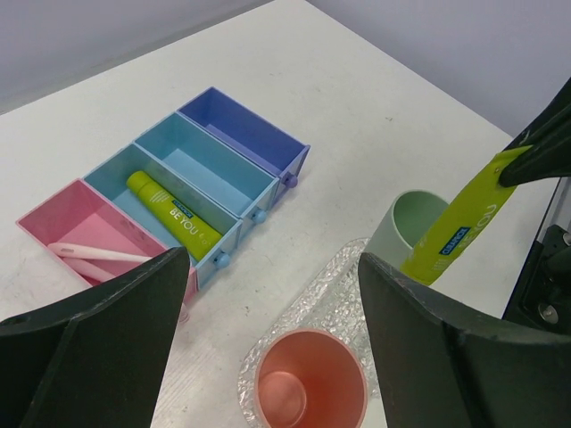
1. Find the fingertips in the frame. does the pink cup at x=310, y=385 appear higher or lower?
Lower
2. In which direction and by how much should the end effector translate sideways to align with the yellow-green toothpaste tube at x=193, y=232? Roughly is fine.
4 in left
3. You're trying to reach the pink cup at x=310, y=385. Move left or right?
Right
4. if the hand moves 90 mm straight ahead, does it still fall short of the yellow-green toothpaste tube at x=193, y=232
Yes
